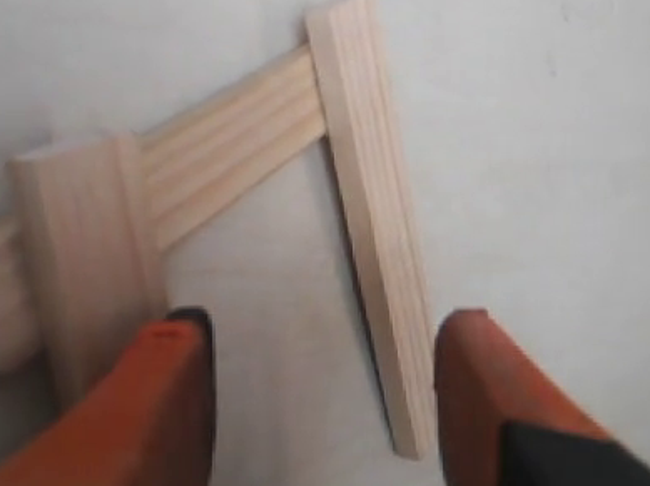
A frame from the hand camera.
**Please report the distance between the lens and the side stick at (376, 219). Answer in mm. A rough figure will do. Return JSON.**
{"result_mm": 187}

**how big is the side stick at (376, 219) lengthwise
Answer in mm. A rough figure will do. Return JSON.**
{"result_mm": 108}

**How far is the cross stick at (229, 144) from the side stick at (376, 219)? Answer in mm. A rough figure will do. Return JSON.**
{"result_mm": 46}

